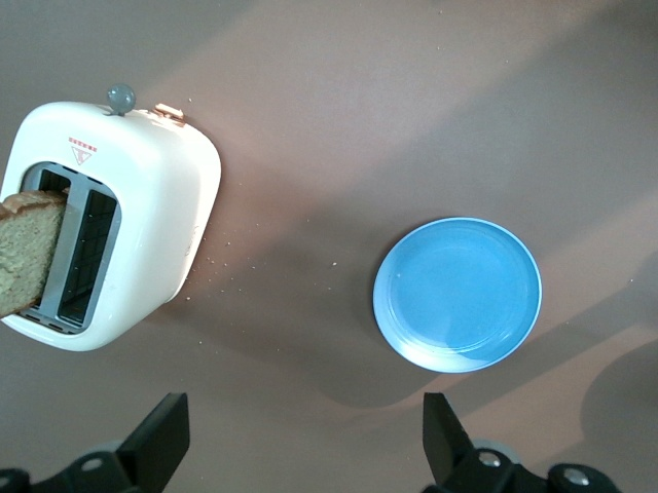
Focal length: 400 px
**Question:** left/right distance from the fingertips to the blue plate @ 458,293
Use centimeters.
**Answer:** 16.7 right

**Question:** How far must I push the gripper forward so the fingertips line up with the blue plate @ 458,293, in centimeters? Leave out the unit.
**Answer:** 33.3

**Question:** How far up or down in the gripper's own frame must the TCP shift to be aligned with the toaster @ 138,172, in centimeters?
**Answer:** 11.2 up

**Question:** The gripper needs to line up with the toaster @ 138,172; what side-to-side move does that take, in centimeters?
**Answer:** 14.8 left

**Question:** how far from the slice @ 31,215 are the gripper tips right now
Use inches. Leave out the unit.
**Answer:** 11.3

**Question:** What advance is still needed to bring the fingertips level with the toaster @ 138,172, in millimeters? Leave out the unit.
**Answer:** 168

